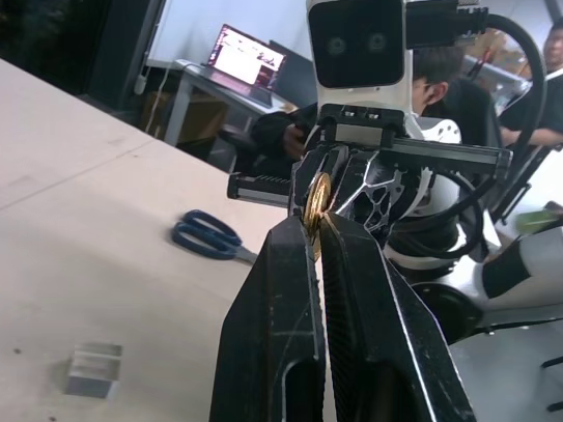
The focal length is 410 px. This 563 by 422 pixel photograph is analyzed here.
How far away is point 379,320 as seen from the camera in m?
0.063

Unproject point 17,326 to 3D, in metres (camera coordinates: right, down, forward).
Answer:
(-0.178, 0.077, 0.269)

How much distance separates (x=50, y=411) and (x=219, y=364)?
0.762 feet

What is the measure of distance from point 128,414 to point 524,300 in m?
0.292

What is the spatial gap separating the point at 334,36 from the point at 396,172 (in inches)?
2.50

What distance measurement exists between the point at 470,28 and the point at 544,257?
0.697 feet

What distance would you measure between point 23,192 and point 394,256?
35.5cm

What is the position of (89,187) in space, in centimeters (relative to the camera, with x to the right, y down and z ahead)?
(-21.7, -2.7, 45.6)

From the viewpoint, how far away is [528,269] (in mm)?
305

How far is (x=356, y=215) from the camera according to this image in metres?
0.168

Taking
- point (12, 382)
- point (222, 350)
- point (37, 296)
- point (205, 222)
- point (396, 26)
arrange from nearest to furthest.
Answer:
point (222, 350) → point (396, 26) → point (12, 382) → point (37, 296) → point (205, 222)

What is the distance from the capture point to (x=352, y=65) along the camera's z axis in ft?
0.571

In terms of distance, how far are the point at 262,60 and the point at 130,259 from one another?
144.3cm

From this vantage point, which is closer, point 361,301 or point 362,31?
point 361,301

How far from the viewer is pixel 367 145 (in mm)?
175

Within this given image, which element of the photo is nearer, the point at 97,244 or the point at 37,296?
the point at 37,296

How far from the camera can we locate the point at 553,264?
0.297 metres

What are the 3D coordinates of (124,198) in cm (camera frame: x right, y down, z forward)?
(-18.2, -1.5, 47.0)

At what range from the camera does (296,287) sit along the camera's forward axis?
0.225ft

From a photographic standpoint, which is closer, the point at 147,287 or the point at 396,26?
the point at 396,26

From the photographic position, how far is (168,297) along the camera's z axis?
360 millimetres

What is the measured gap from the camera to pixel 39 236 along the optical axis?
1.150 ft

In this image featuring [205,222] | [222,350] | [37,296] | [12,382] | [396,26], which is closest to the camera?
[222,350]
